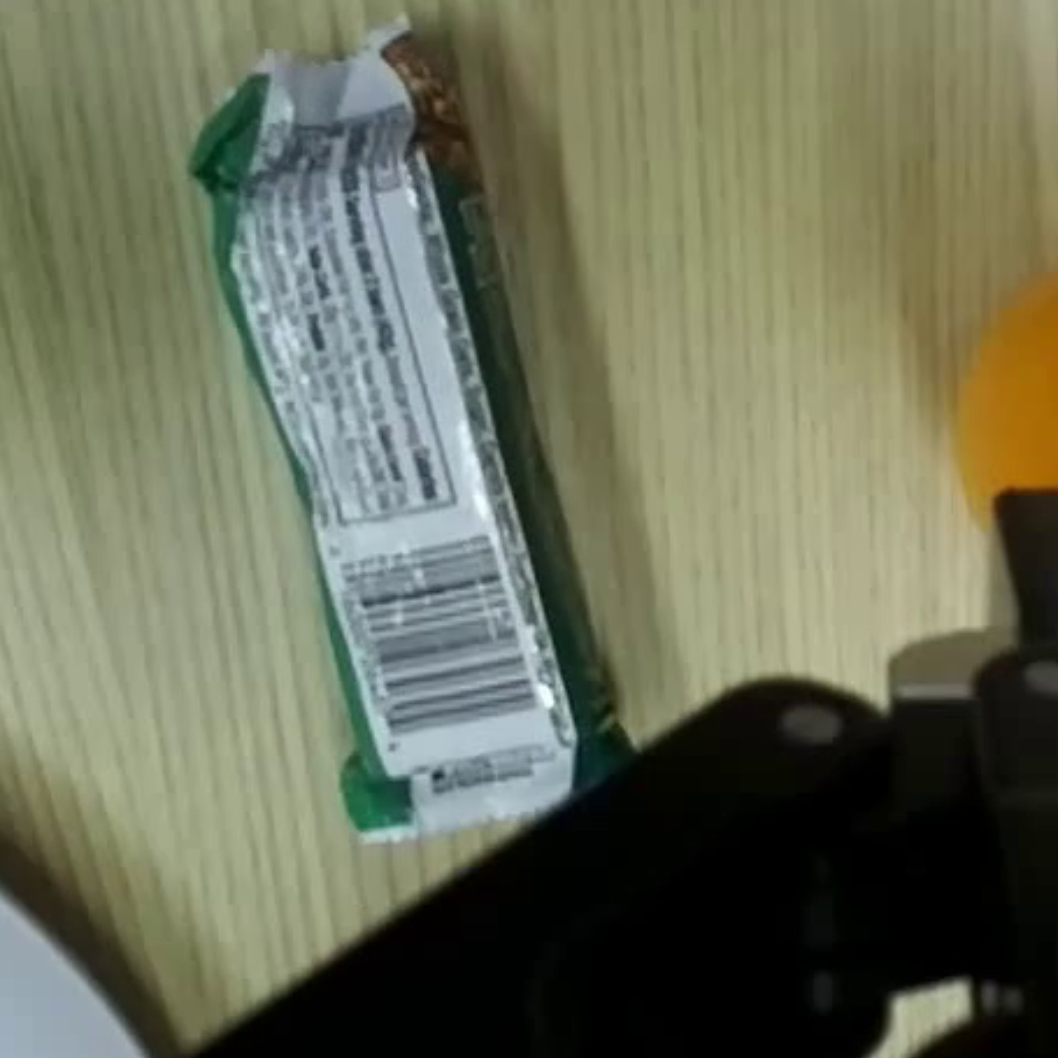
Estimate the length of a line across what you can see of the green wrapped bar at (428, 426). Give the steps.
Physical span ≈ 4.0 cm
Endpoints: (290, 460), (532, 402)
Span in pixels = √((532 - 290)² + (460 - 402)²) = 249 px
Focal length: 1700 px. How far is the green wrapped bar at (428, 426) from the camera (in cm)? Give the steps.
Depth = focal length × physical span / span in pixels = 1700 × 4.0 / 249 = 27.3 cm
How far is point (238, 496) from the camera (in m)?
0.304
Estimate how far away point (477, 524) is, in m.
0.277
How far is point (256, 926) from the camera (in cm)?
32.5
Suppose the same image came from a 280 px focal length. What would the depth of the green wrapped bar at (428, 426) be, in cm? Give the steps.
Depth = focal length × physical span / span in pixels = 280 × 4.0 / 249 = 4.5 cm
